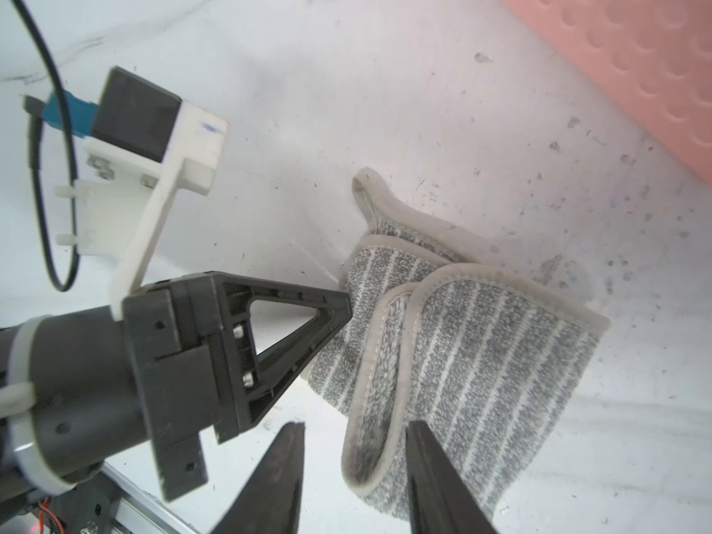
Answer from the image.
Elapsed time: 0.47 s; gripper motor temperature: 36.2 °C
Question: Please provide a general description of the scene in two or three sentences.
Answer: A folded, striped grey cloth with a pale edging lies on a light, marble-patterned surface. A black robotic arm with a dark gripper reaches in from the left and meets the cloth, while another pair of dark gripper fingers is visible at the bottom edge. Part of a pink object with a bumpy texture appears in the upper right corner.

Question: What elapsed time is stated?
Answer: 0.47 s

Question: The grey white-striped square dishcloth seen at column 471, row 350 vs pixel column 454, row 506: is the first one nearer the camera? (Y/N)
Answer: N.

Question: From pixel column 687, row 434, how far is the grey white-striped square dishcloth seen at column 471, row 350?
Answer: 4.6 inches.

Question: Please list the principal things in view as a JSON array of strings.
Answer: ["striped cloth", "black robotic arm with gripper", "dark gripper fingers at the bottom edge", "pink textured object", "black cable", "light marble-patterned surface"]

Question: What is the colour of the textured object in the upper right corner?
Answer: Pink

